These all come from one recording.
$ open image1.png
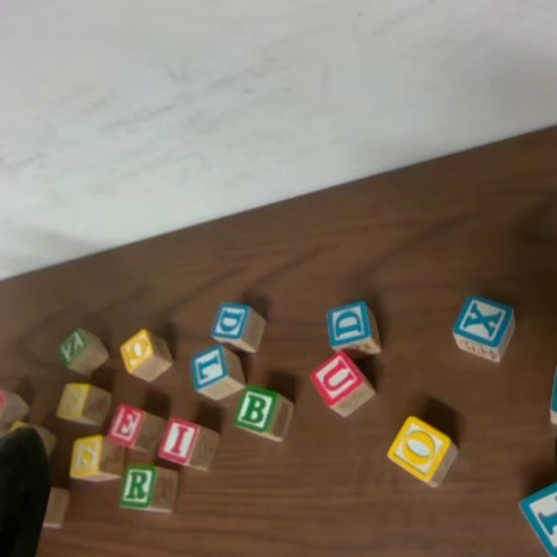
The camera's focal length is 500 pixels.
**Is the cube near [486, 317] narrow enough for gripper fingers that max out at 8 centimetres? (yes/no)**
yes

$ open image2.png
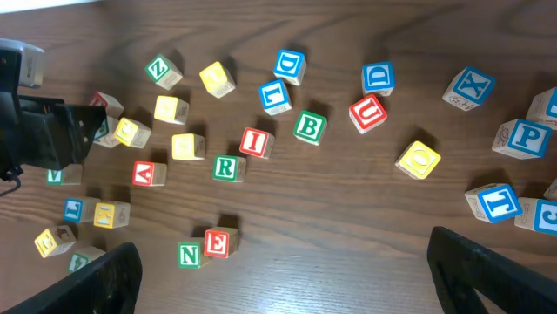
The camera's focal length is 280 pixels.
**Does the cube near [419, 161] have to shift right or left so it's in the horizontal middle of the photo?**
left

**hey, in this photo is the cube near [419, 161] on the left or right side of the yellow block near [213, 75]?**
right

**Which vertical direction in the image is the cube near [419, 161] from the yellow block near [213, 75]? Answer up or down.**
down

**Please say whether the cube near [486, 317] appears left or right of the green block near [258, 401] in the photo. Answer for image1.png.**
right

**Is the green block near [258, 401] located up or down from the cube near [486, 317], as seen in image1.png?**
down

